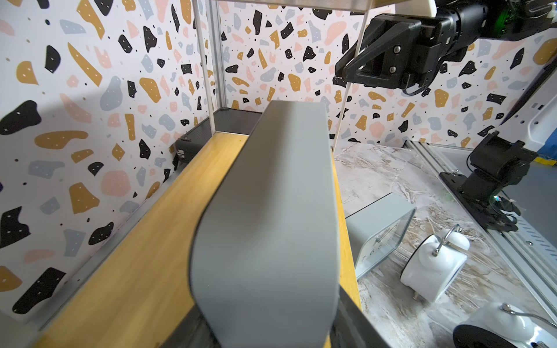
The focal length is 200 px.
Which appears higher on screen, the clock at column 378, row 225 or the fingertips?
The clock at column 378, row 225 is higher in the picture.

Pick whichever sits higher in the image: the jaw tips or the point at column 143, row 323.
In the image, the jaw tips appear higher than the point at column 143, row 323.

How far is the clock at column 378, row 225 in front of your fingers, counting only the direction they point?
15.4 cm.

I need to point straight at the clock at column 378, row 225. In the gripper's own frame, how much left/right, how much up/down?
Go 14.3 cm to the right and 8.7 cm down.

